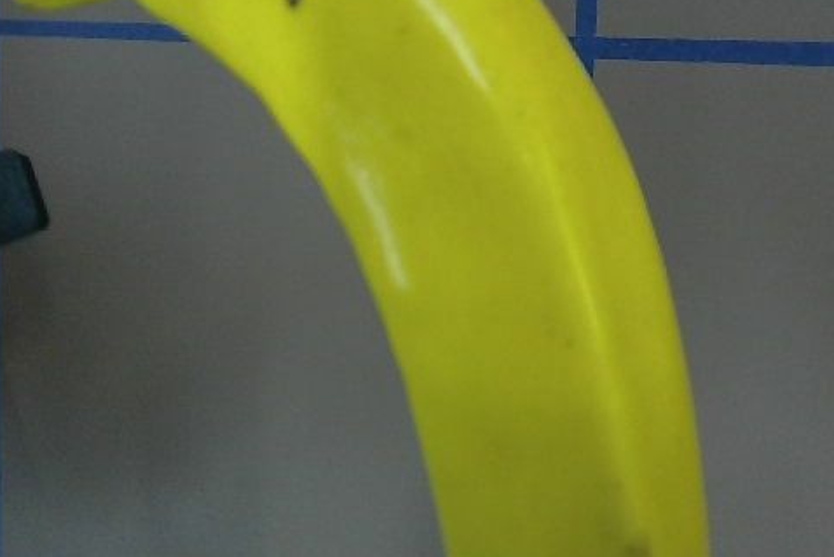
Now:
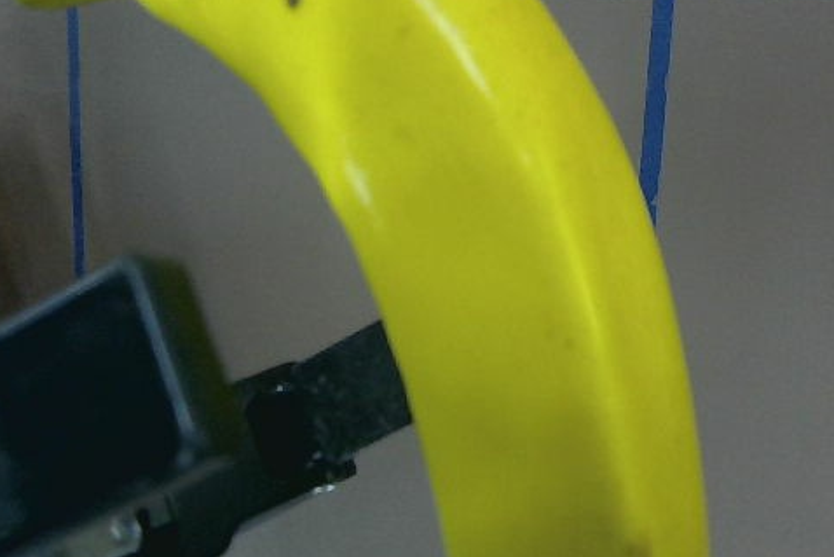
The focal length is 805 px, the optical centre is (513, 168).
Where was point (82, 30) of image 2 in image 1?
[3, 87]
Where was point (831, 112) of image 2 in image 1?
[746, 179]
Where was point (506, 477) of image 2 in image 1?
moved
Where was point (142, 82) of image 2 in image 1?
[63, 141]
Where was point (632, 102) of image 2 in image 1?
hidden
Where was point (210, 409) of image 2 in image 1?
on the gripper
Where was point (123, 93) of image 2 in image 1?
[43, 152]
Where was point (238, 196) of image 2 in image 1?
[159, 258]
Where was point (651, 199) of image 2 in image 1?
hidden
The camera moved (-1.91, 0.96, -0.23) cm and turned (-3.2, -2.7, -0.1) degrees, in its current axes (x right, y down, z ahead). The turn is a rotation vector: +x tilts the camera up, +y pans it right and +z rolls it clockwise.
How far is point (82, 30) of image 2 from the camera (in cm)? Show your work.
Same point in image 1: (3, 87)
Lens distortion: small
Corrected for the turn = (3, 87) rotated by (3.2, 2.7, 0.1) degrees = (51, 43)
Parallax in x = 51 − 82 = -31 px
Pixels from centre = 51 − 513 = -462 px
Depth = (focal length × move right − pixels from centre × move ahead) ÷ parallax = (805 × (-1.91) − (-462) × (-0.23)) ÷ (-31) = (-1537.55 − 106.26) ÷ (-31) = -1643.81 ÷ (-31) = 53.0 cm
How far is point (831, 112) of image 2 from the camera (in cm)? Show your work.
Same point in image 1: (746, 179)
Lens distortion: small
Corrected for the turn = (746, 179) rotated by (3.2, 2.7, 0.1) degrees = (788, 134)
Parallax in x = 788 − 831 = -43 px
Pixels from centre = 788 − 513 = 275 px
Depth = (focal length × move right − pixels from centre × move ahead) ÷ parallax = (805 × (-1.91) − 275 × (-0.23)) ÷ (-43) = (-1537.55 − (-63.25)) ÷ (-43) = -1474.3 ÷ (-43) = 34.3 cm
